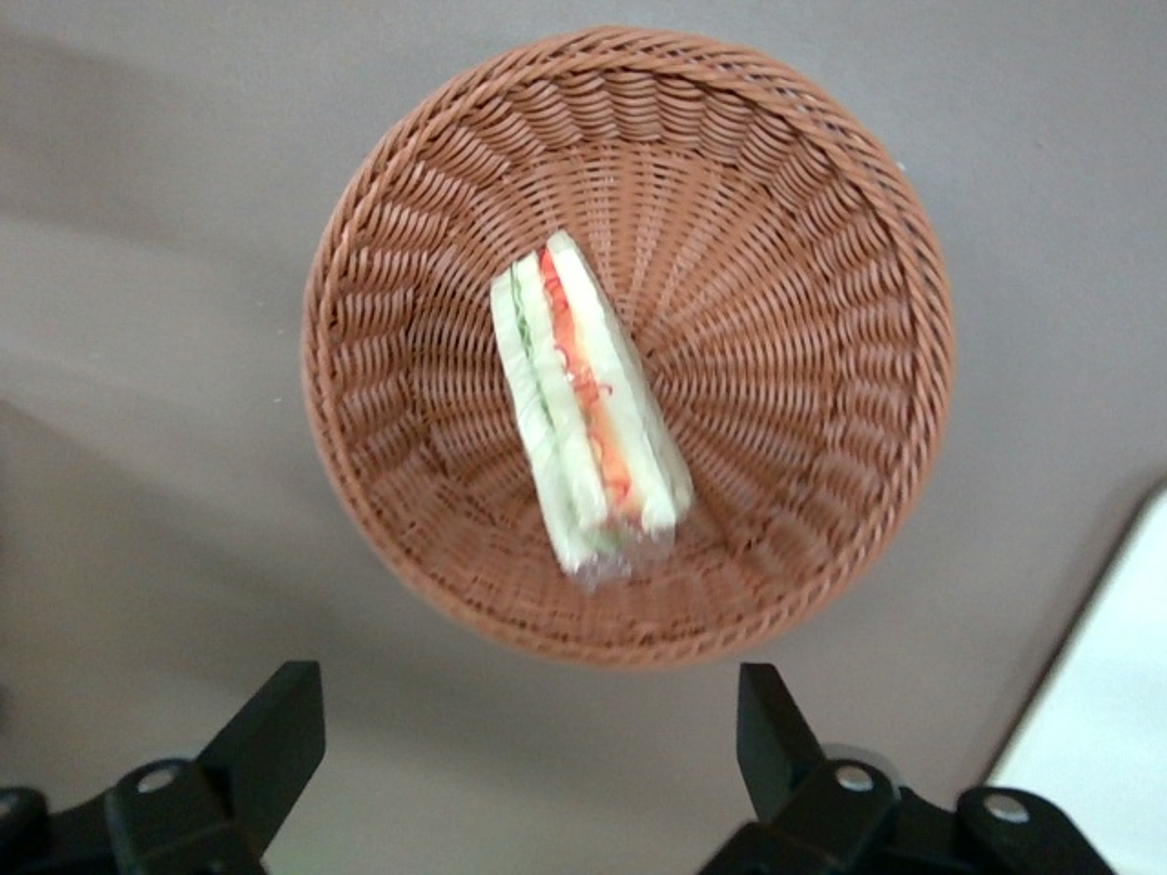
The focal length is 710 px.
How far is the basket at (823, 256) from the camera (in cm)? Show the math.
Real size: about 28.7 cm
Edge pixels: (305, 326), (951, 369)
Size in pixels = sqrt((951 - 305)^2 + (369 - 326)^2) = 647 px
Depth = focal length * real size / size in pixels = 710 * 28.7 / 647 = 31.5 cm
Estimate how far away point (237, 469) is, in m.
0.406
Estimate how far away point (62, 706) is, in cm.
46.9
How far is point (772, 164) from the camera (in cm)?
31.3
